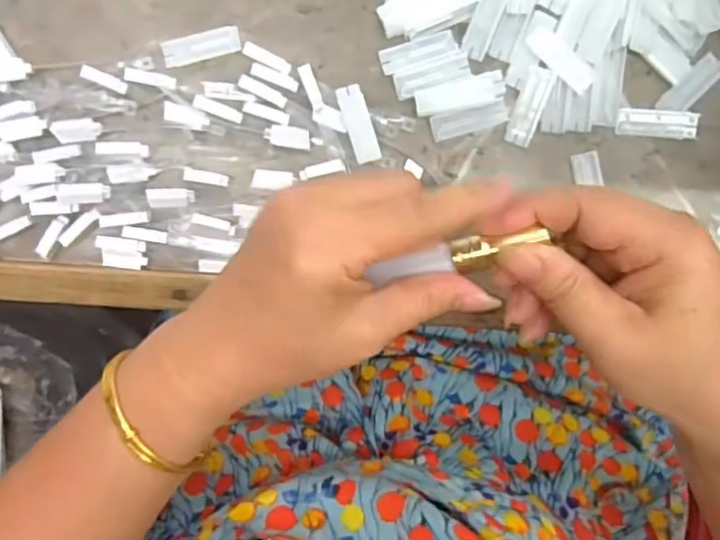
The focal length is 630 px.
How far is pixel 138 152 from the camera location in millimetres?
333

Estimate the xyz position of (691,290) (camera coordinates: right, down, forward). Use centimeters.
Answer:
(11.8, 0.7, 22.5)

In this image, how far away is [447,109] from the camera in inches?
13.21

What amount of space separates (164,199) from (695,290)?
254mm

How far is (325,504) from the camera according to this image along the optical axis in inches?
11.55

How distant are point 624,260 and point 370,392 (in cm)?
19.7

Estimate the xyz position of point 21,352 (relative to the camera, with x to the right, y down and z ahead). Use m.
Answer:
(-0.297, 0.072, 0.553)

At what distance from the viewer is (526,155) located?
1.136ft

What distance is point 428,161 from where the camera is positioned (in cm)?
34.7

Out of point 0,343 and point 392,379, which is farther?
point 0,343

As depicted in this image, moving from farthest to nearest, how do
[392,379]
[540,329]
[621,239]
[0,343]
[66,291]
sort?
[0,343] > [392,379] > [66,291] > [540,329] > [621,239]

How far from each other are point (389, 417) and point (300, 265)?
0.614 feet

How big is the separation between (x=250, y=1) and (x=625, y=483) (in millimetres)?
353

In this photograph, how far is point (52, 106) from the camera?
334 millimetres

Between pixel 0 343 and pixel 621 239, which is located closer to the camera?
pixel 621 239

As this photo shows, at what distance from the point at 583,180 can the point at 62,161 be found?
0.922 feet

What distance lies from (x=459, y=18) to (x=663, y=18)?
4.20 inches

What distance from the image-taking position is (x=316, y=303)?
22.2 centimetres

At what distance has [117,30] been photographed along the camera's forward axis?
1.104 feet

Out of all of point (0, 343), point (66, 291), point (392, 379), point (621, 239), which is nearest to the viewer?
point (621, 239)

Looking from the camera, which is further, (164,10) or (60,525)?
(164,10)

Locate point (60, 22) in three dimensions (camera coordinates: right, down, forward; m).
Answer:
(-0.159, -0.132, 0.335)

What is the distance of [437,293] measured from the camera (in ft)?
0.813
